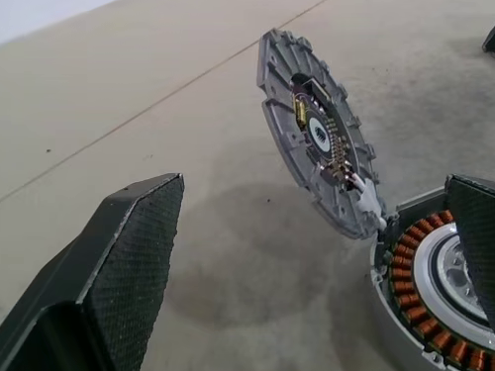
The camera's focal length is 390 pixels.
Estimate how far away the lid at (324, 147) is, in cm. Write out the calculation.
Real span ≈ 8.2 cm
Edges: (271, 31), (366, 237)
Span in the image = √((366 - 271)² + (237 - 31)²) = 227 px
Distance from the camera = focal length · real span / span in the image = 390 · 8.2 / 227 = 14.1 cm
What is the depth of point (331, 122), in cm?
17.3
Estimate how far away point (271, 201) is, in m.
0.22
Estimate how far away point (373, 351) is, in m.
0.15
